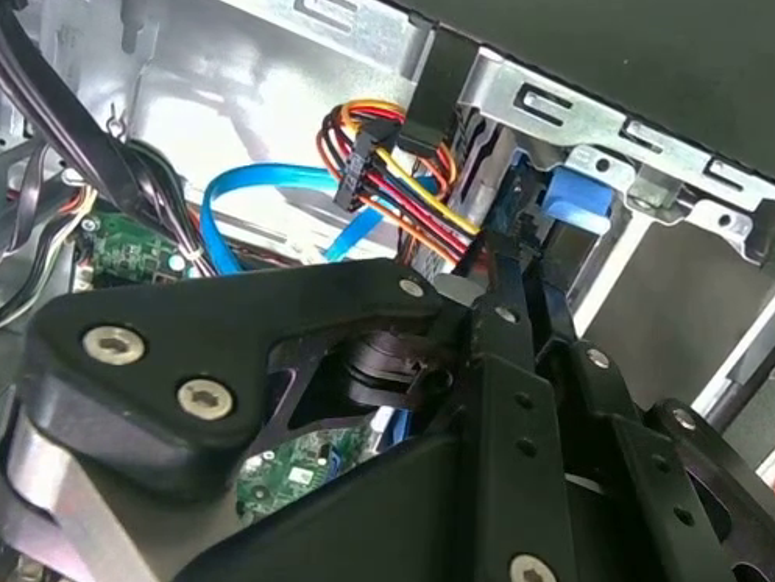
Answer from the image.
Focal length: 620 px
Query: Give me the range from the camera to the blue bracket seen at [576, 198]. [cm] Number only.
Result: 15
